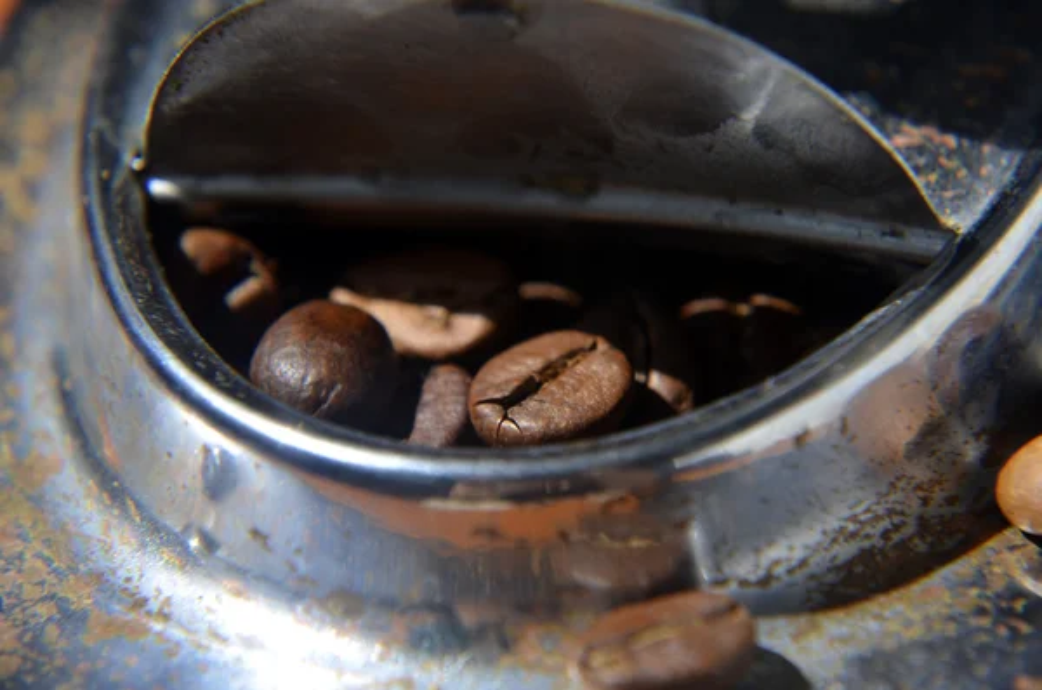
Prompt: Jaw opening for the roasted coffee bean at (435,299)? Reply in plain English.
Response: About 7 mm across.

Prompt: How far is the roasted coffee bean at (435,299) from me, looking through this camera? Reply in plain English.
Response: About 94 mm from the camera.

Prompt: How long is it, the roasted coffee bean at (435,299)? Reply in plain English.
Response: 12 mm or so.

